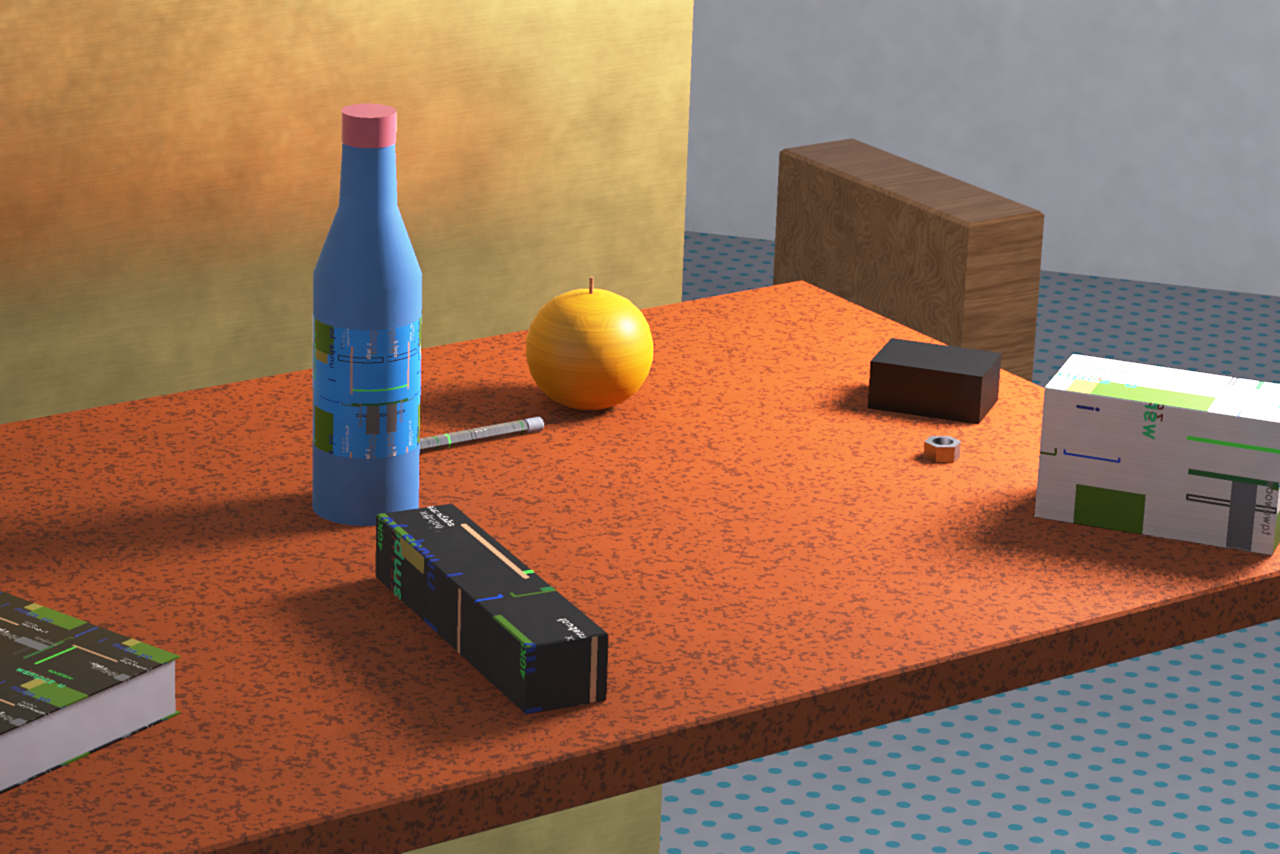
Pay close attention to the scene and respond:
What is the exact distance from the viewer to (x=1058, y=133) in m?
4.902

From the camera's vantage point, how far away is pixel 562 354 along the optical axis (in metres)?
2.160

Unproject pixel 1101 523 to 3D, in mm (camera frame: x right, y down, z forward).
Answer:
(262, 55, 2038)

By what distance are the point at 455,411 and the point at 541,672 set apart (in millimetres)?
443

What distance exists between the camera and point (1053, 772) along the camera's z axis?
343.7 centimetres

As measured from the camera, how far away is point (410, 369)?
1.988 metres

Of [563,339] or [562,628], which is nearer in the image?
[562,628]

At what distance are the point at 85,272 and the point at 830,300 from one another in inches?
19.59

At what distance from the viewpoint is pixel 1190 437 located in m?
2.003

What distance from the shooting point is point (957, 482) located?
2102 millimetres

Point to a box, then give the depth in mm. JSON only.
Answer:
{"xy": [492, 608], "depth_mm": 1803}

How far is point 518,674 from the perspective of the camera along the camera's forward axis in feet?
5.819

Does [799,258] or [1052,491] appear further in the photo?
[799,258]

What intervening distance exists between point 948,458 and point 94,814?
665 mm

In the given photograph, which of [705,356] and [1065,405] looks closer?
[1065,405]

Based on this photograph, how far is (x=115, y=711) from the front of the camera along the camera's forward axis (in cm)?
172.4

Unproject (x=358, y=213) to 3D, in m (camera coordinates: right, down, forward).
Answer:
(-0.153, -0.116, 1.958)

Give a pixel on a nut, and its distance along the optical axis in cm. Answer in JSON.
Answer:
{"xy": [942, 449], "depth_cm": 212.8}

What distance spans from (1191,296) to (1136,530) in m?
2.896
